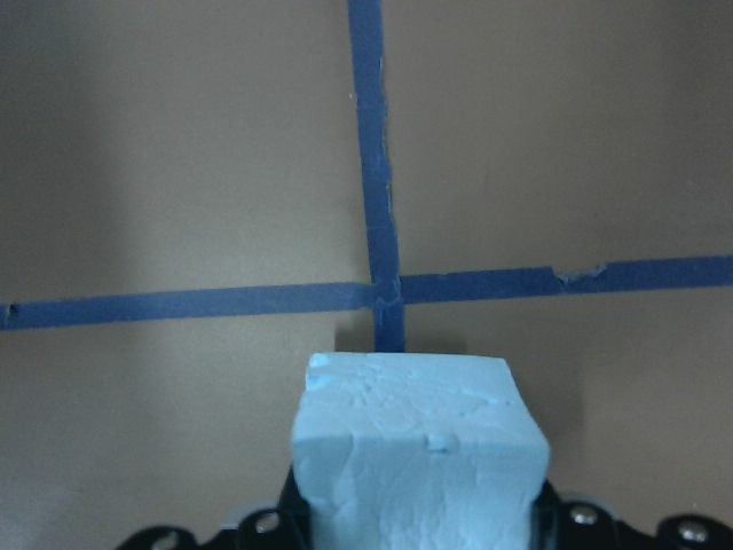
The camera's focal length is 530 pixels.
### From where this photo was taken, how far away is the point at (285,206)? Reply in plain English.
The estimated depth of the point at (285,206) from the camera is 17.4 cm.

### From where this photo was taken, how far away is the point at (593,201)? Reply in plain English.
The estimated depth of the point at (593,201) from the camera is 16.4 cm.

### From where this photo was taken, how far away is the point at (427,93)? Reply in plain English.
The estimated depth of the point at (427,93) from the camera is 16.2 cm.

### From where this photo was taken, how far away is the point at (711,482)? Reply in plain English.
The estimated depth of the point at (711,482) from the camera is 18.0 cm.

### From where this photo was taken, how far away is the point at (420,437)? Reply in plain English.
The estimated depth of the point at (420,437) from the camera is 12.7 cm.

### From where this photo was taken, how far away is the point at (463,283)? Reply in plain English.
The estimated depth of the point at (463,283) from the camera is 17.3 cm.

